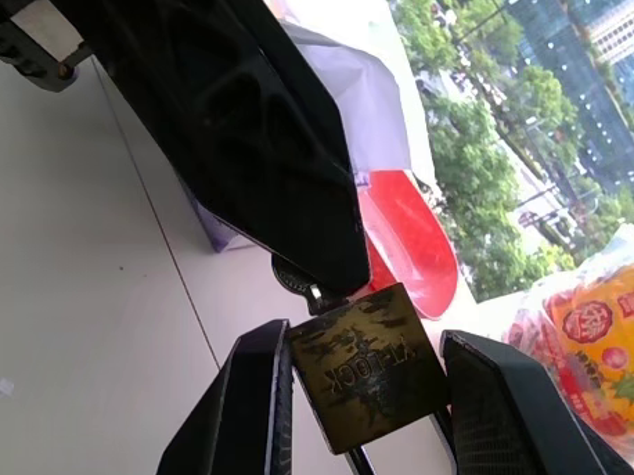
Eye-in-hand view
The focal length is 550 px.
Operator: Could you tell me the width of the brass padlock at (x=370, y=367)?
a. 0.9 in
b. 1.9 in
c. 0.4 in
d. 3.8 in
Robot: a
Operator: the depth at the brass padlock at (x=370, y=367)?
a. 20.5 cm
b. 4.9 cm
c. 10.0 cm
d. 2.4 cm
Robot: c
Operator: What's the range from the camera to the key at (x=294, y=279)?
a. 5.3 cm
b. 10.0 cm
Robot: b
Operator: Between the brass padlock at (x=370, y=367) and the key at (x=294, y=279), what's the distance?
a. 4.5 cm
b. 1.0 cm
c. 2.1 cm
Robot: c
